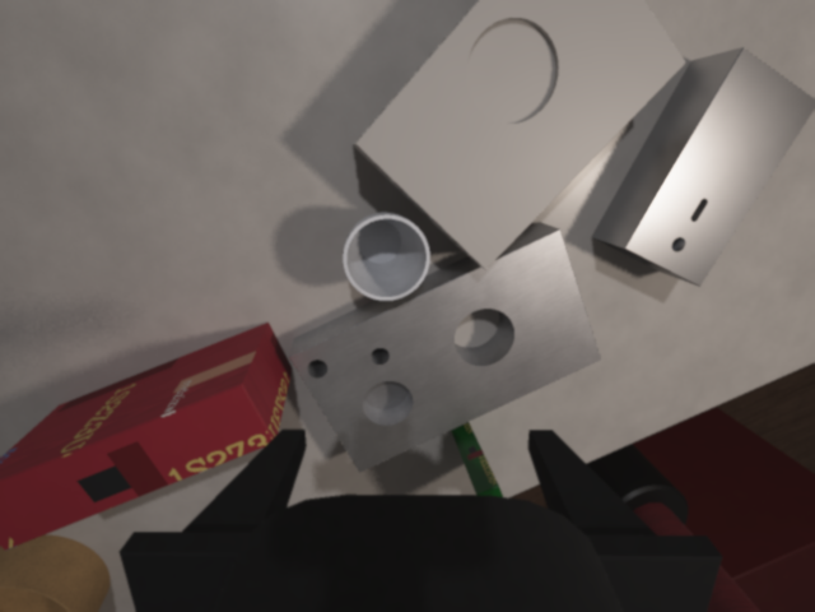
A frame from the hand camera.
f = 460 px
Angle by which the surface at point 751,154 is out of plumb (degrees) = 90°
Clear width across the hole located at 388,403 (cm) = 3.8 cm
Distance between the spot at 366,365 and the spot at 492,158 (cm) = 16.6 cm
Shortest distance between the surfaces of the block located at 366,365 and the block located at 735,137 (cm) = 3.5 cm
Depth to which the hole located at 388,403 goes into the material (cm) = 2.3 cm
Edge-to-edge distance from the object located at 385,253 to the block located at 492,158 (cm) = 1.0 cm
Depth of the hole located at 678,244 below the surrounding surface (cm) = 0.9 cm
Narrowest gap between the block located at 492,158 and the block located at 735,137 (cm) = 3.8 cm
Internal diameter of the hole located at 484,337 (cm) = 4.7 cm
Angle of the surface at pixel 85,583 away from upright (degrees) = 1°
